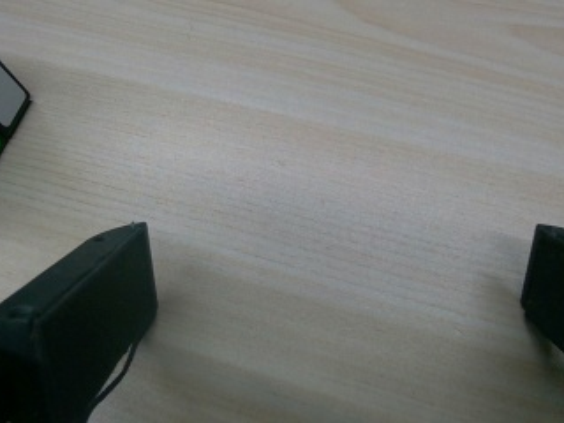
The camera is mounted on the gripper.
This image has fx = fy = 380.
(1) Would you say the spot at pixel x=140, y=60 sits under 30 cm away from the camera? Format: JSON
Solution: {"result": true}
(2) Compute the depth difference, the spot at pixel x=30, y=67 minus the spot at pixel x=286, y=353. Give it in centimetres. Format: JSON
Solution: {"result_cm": 5}
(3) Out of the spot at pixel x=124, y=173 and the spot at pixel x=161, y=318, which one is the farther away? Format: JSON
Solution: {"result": "spot at pixel x=124, y=173"}
